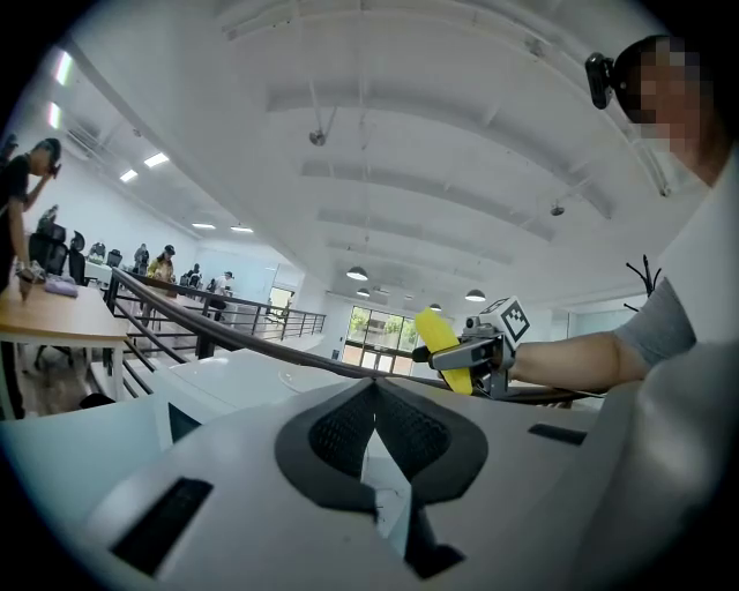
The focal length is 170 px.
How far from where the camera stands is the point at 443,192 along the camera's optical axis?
2.855m

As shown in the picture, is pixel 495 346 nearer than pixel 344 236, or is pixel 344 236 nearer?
pixel 495 346

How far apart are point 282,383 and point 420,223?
4.223 metres

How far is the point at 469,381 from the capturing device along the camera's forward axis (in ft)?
0.792

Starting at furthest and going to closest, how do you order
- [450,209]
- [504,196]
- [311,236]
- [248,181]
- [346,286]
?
[346,286]
[311,236]
[450,209]
[504,196]
[248,181]

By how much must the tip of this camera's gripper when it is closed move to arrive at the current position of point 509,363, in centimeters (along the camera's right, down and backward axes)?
(20.5, 5.3, -10.6)

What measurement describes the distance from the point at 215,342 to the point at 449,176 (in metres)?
3.517

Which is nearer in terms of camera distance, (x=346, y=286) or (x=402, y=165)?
(x=402, y=165)

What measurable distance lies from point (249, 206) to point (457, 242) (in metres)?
4.484

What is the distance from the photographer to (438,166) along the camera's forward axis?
7.764ft

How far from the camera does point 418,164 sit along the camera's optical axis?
2.433 metres

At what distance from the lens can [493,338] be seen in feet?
0.753

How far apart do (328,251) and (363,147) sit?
4.121 meters

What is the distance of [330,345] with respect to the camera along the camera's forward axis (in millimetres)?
6876

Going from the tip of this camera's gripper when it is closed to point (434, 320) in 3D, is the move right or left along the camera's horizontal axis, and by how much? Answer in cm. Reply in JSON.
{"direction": "right", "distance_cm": 9.2}

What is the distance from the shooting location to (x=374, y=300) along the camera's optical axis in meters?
7.089

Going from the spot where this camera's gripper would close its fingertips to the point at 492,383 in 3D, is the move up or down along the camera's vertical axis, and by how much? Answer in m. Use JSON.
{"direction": "down", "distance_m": 0.092}

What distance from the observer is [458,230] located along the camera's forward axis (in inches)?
145.62

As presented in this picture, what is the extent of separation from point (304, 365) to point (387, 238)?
4.519m

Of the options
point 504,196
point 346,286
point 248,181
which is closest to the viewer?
point 248,181

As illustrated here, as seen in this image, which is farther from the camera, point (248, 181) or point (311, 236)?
point (311, 236)

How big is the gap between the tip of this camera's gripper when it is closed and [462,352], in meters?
0.163

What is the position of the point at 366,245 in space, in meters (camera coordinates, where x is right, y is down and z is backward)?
(-0.130, -1.487, -5.198)

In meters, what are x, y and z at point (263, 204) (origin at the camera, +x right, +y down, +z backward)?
(-1.758, -1.466, -2.417)

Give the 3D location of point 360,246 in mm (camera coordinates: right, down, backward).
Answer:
(-317, -1502, -5378)

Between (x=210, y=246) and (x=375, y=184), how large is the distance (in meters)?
6.188

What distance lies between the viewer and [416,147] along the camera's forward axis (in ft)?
6.937
